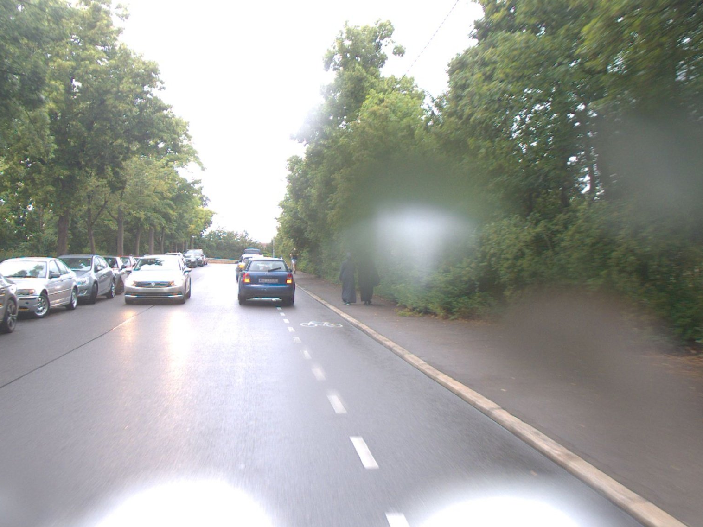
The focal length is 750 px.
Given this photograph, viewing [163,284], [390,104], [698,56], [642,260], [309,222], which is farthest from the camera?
[309,222]

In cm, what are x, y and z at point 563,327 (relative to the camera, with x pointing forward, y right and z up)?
(1533, 431, -124)

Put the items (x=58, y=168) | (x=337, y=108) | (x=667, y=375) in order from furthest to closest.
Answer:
(x=337, y=108)
(x=58, y=168)
(x=667, y=375)

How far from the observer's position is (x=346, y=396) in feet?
28.0

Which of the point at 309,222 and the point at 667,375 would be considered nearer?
the point at 667,375

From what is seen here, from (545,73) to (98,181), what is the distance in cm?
2609

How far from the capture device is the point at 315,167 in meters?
33.7

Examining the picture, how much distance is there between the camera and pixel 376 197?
2382 centimetres

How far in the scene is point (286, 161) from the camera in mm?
39472

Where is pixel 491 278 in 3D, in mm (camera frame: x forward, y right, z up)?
(18875, 3515, -369)

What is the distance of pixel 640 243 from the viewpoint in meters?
12.9

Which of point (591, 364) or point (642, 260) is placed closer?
point (591, 364)

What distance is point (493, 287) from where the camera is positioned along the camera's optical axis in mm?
18974

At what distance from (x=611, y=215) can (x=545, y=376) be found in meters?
4.68

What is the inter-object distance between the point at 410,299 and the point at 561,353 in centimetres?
882

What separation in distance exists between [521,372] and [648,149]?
660cm

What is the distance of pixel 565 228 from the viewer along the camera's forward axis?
15.2 metres

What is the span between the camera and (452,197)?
19.2m

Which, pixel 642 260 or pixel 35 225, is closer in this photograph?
pixel 642 260

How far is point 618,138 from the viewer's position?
567 inches

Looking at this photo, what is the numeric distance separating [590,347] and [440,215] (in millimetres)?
10889

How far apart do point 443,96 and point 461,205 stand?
4.11m

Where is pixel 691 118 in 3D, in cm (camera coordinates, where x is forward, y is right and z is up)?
(1577, 707, 288)
